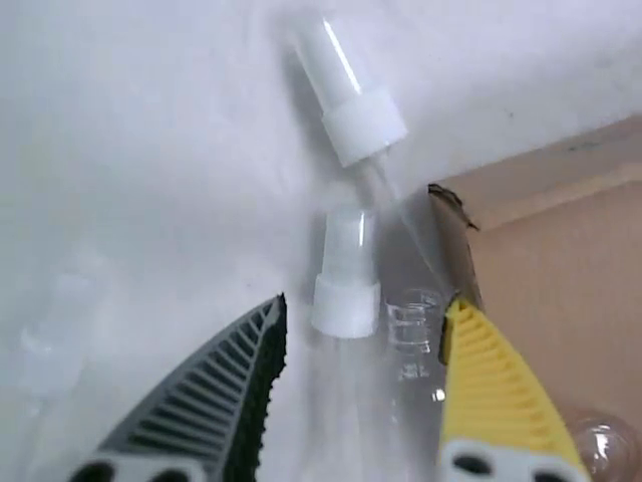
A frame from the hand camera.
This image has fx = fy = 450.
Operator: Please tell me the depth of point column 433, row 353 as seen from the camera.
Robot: 176 mm
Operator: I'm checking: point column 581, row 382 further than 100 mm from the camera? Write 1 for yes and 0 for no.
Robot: 1
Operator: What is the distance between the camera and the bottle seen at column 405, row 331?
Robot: 175 mm
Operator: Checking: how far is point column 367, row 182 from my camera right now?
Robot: 164 mm
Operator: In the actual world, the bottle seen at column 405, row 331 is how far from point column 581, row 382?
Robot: 71 mm
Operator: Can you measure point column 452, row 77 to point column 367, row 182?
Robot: 45 mm
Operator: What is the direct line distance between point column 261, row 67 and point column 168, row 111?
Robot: 37 mm
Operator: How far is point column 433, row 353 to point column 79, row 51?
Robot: 170 mm
